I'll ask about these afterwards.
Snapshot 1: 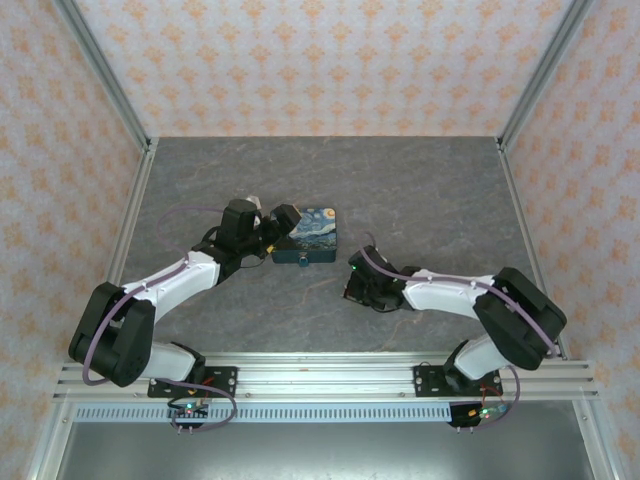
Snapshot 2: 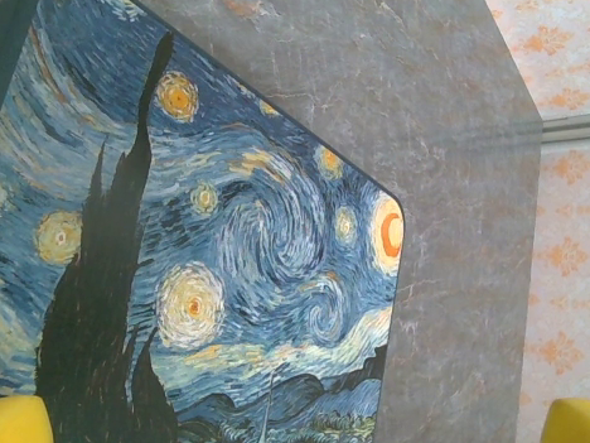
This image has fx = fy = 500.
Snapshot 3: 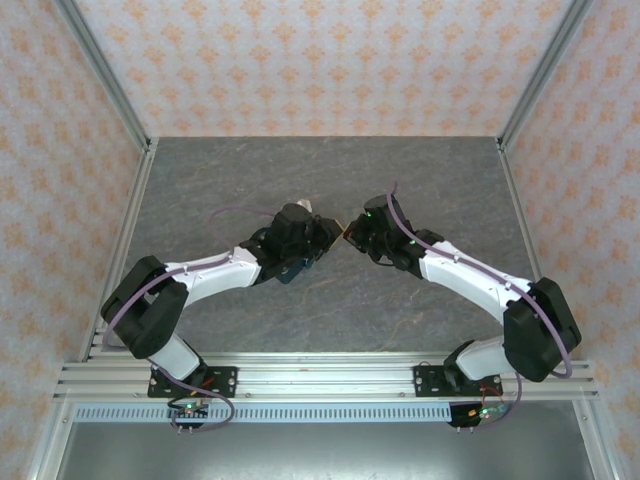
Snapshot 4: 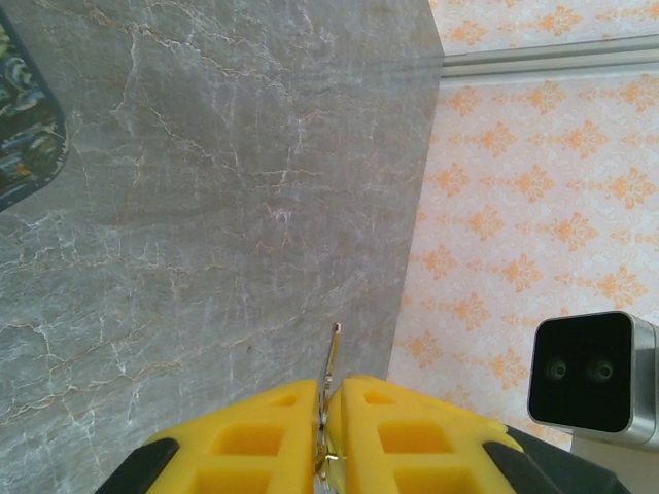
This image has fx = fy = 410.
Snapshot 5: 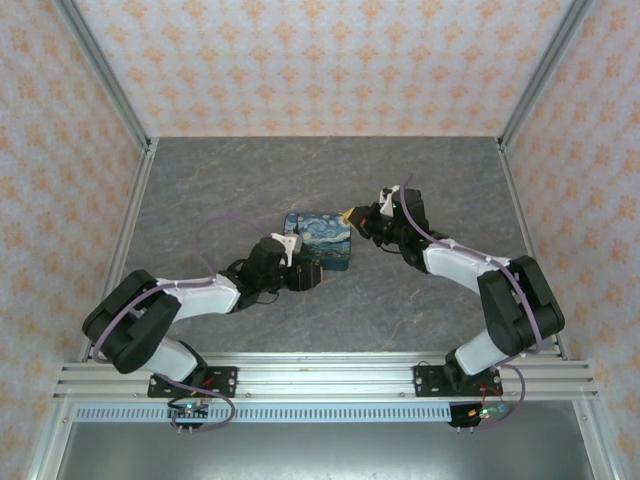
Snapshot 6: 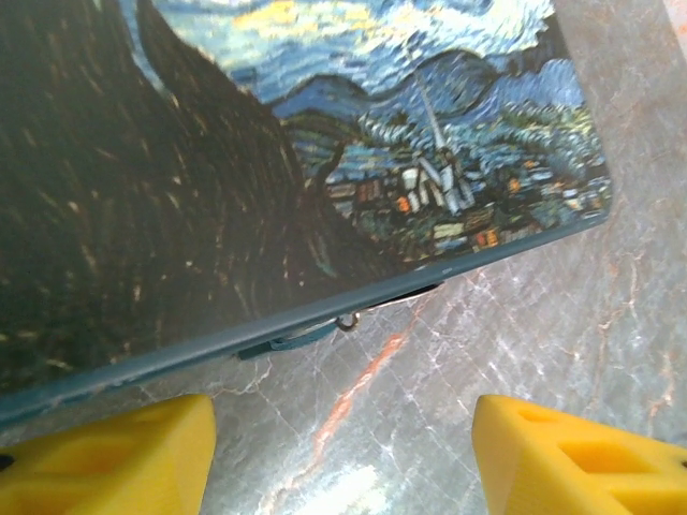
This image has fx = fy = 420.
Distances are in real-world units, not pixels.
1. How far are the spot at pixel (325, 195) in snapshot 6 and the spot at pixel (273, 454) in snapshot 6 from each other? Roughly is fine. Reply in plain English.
Close to 9 cm.
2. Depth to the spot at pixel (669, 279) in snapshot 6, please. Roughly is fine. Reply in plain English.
It's 32 cm away.
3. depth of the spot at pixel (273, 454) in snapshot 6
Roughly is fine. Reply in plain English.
Its depth is about 13 cm.
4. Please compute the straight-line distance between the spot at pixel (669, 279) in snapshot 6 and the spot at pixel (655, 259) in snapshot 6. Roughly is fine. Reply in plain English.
Best guess: 2 cm.
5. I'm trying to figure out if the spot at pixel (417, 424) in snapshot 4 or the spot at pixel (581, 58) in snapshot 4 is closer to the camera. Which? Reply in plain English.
The spot at pixel (417, 424) in snapshot 4 is in front.
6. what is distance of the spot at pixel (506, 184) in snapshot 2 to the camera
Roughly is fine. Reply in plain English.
Maybe 60 cm.
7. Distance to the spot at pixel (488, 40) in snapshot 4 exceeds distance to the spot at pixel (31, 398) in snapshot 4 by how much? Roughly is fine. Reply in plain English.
The gap is 47 cm.
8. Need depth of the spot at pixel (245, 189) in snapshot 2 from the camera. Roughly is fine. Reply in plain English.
Its depth is about 15 cm.
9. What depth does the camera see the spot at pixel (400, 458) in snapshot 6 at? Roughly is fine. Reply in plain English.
Roughly 15 cm from the viewpoint.
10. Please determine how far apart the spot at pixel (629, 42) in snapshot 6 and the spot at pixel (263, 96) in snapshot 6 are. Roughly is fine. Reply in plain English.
They're about 46 cm apart.
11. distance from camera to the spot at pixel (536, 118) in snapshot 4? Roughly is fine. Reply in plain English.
It's 64 cm away.
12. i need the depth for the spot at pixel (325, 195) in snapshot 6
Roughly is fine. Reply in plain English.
Looks like 7 cm.
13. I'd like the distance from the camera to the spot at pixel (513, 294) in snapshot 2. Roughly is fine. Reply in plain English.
The camera is 63 cm from the spot at pixel (513, 294) in snapshot 2.
